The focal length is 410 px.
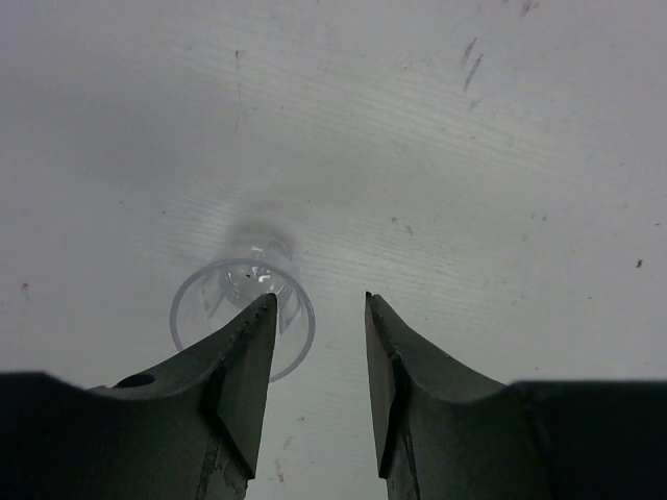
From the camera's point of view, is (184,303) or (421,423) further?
(184,303)

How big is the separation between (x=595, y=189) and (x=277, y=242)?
0.645ft

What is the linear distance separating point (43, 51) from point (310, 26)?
5.34 inches

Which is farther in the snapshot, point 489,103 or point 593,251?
point 593,251

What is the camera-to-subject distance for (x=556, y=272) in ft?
0.862

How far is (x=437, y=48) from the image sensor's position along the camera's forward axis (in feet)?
0.707

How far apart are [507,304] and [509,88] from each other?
5.28 inches

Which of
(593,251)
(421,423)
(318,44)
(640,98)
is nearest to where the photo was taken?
(421,423)

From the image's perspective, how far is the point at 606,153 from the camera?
0.787 feet

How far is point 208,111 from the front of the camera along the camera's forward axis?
0.714ft

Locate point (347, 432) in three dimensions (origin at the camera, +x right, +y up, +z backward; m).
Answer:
(0.005, -0.130, -0.292)

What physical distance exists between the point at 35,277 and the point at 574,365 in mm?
358

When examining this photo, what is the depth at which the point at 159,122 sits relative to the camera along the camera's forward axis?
218 millimetres

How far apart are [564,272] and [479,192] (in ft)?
0.270

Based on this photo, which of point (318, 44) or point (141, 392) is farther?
point (318, 44)

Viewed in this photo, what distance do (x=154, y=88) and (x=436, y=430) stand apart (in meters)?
0.221

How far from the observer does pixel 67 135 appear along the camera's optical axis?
0.217m

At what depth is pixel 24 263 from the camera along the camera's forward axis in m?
0.237

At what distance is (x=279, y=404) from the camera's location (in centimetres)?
28.0

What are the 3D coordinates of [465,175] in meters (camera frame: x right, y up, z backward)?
(0.074, 0.046, -0.238)

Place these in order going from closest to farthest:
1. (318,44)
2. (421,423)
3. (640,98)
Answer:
1. (421,423)
2. (318,44)
3. (640,98)

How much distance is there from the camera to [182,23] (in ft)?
0.669

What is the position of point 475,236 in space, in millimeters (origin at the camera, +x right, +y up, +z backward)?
(84, 10, -251)
